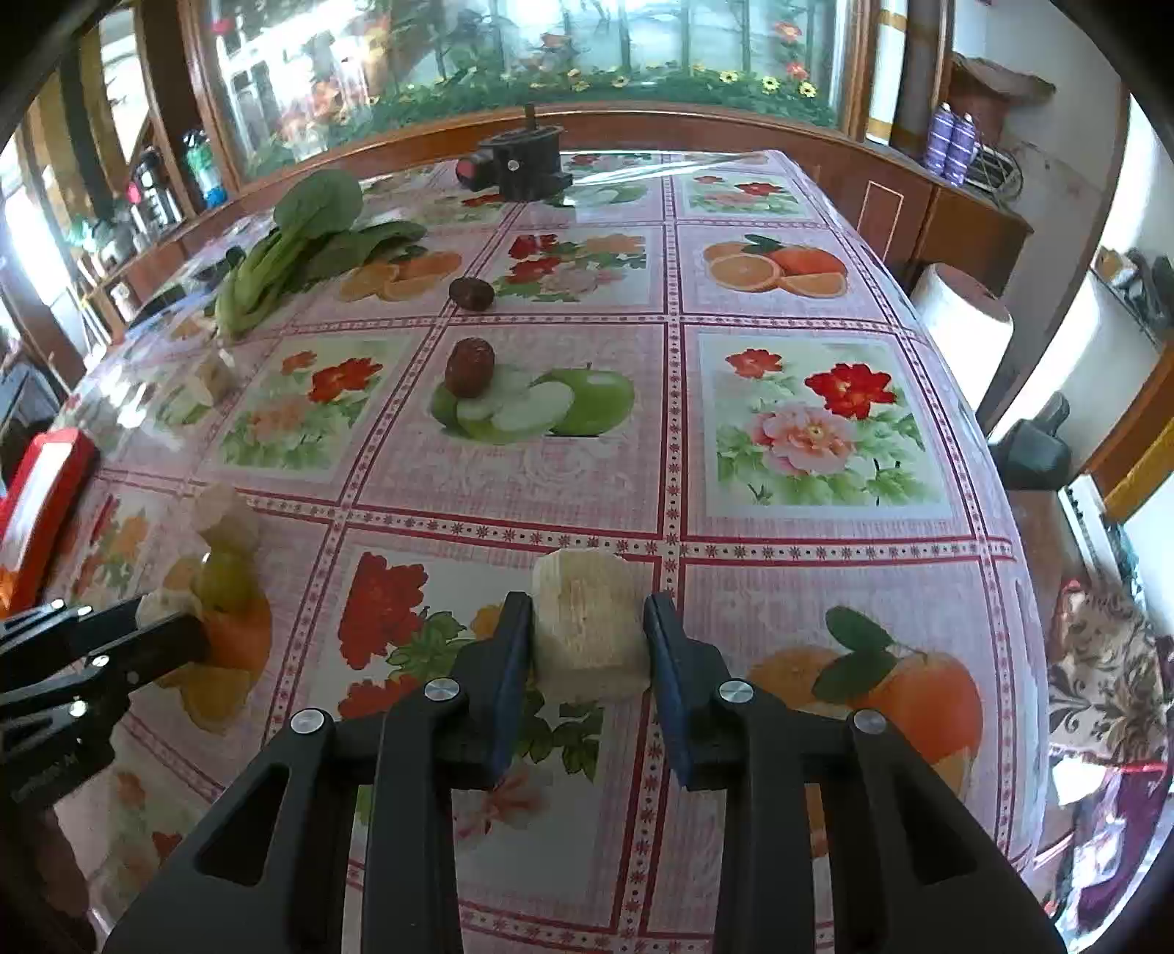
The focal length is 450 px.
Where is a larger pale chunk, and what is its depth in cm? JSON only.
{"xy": [588, 629], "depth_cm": 10.1}
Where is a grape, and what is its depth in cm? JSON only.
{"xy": [225, 580], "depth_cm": 12.7}
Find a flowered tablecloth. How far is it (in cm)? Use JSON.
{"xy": [806, 515], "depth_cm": 14.1}
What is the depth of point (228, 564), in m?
0.13
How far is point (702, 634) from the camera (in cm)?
12.5
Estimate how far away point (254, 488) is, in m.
0.17
